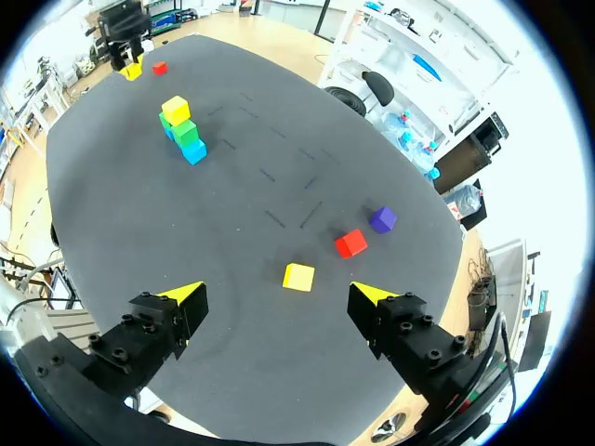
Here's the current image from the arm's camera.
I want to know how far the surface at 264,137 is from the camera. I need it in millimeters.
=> 328 millimeters
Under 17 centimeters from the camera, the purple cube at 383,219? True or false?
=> false
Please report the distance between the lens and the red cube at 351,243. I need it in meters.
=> 0.259 meters
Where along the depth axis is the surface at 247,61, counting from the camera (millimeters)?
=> 413 millimeters
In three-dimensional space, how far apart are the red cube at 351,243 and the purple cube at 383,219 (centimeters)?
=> 7.5 centimeters
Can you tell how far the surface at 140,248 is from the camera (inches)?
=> 8.9 inches
